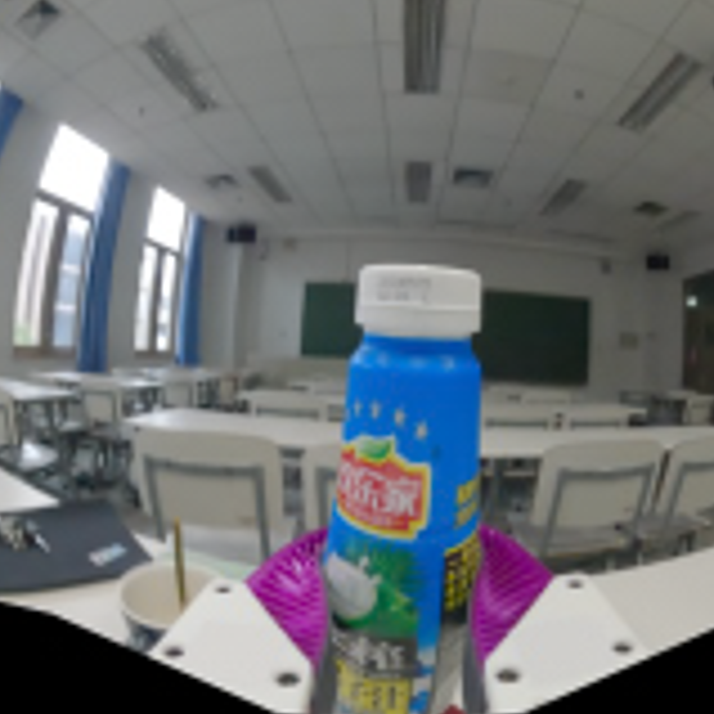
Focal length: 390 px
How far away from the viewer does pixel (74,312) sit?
11.3ft
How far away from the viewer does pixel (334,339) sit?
21.4ft
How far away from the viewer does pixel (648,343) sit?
19.5ft
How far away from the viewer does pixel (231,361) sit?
20.5ft
